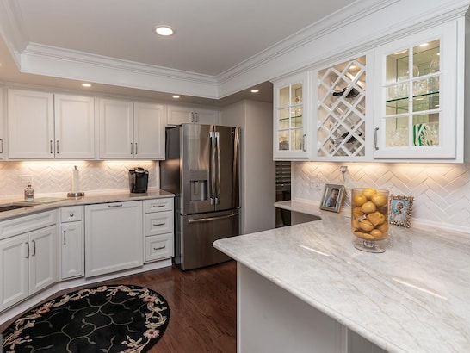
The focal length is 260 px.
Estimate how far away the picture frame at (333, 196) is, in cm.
242.0
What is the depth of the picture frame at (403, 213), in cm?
192.8
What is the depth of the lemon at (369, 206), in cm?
134.9
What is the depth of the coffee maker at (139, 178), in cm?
357.4
